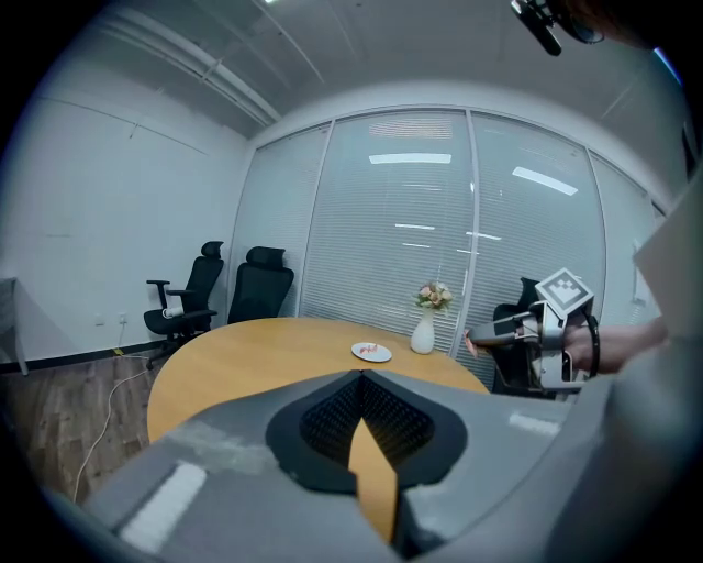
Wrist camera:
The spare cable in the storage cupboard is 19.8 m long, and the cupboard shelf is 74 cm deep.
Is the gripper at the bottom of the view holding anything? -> No, its black jaws are empty, with only the tabletop visible between them.
Depth-wise, how much farther is point (242, 304) than point (475, 330)? In centimetres, please. -> 90.0 centimetres
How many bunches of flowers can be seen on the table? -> There is one bunch of flowers on the table.
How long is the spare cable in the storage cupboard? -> The spare cable is 19.8 m long.
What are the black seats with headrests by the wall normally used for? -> They are office chairs, normally used for sitting at a desk or table.
